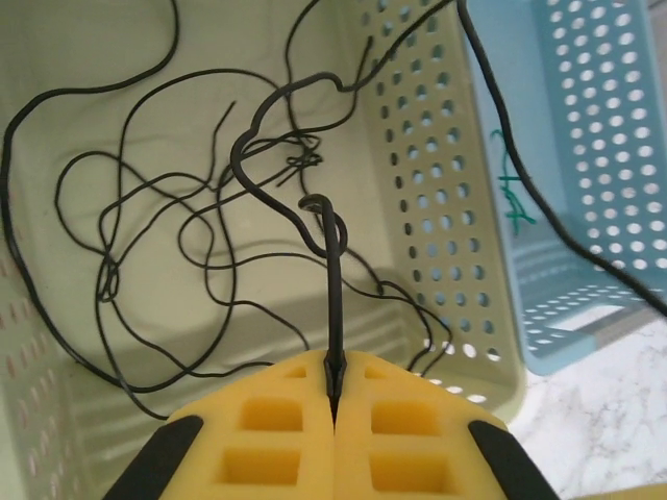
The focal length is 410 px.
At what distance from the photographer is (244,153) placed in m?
0.222

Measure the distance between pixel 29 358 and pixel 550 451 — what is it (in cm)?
37.7

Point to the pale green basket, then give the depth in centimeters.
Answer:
(417, 209), 24.5 centimeters

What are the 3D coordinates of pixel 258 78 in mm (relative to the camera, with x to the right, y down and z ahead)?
(-42, -97, 232)

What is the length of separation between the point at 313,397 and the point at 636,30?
1.275 ft

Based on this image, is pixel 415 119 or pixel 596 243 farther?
pixel 596 243

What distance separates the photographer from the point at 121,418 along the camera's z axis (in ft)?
0.616

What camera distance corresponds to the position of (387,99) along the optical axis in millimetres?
247

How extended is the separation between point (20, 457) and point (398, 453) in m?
0.112

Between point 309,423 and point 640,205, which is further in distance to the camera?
point 640,205

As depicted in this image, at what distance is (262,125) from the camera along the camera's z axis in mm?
230

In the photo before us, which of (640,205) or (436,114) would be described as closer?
(436,114)

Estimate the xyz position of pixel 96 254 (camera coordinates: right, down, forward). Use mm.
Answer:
(-108, 3, 185)

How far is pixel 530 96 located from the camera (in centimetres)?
35.6

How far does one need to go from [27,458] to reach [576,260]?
1.328 ft

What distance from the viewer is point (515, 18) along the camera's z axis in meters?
0.353

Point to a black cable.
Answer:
[331,259]

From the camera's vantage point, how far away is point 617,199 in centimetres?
33.6

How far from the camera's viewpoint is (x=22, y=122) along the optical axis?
0.571 ft

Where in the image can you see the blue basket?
[615, 156]
